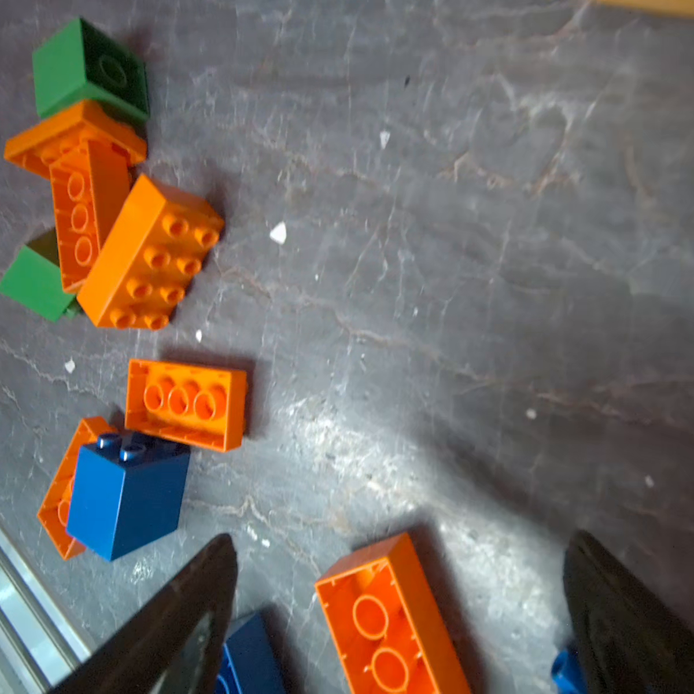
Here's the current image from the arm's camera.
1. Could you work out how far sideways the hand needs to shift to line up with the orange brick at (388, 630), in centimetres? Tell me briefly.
Close to 0.1 cm left.
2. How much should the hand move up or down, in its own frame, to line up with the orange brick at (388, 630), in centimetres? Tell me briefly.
Go 5.5 cm down.
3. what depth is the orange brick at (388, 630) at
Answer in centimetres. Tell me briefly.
13.2 cm.
